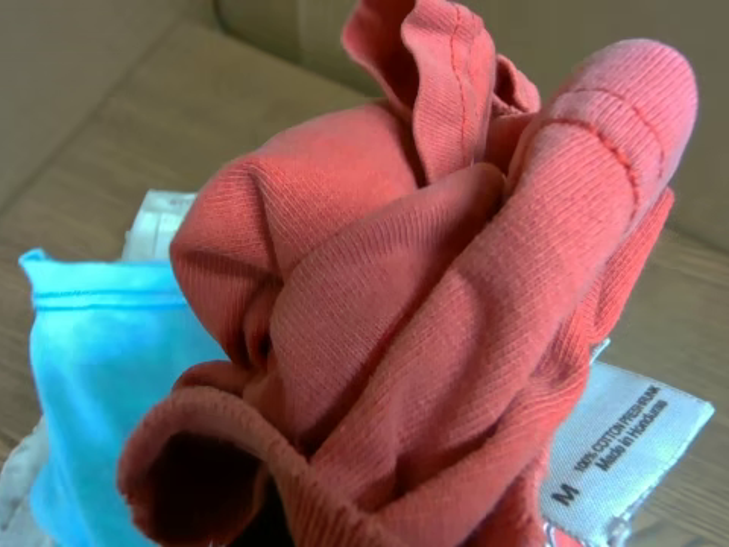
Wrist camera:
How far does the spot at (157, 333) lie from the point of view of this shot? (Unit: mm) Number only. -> 226
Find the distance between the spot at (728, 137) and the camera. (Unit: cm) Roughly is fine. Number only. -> 36
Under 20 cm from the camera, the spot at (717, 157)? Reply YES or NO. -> NO
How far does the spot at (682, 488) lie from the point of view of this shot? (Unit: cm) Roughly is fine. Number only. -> 36
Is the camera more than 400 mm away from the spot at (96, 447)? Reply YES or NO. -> NO
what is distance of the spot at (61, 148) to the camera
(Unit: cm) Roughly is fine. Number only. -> 42
